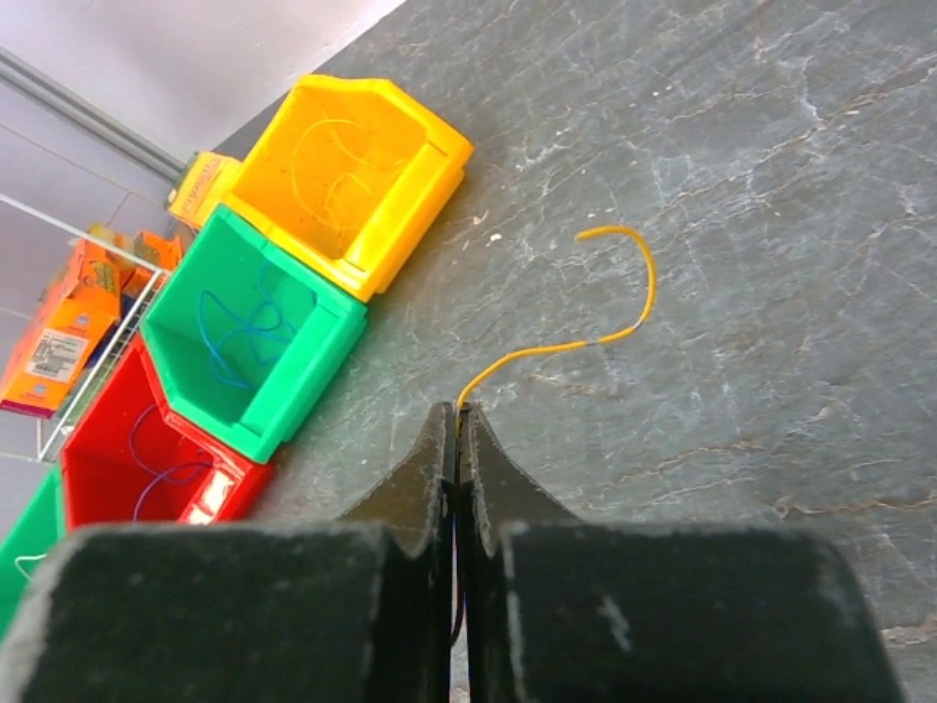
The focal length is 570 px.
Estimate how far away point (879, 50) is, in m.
0.238
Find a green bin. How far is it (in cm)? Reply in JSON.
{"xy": [226, 369], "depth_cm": 44.6}
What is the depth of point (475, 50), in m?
0.449
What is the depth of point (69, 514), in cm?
38.5
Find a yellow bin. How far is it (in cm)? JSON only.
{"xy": [353, 169], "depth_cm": 48.5}
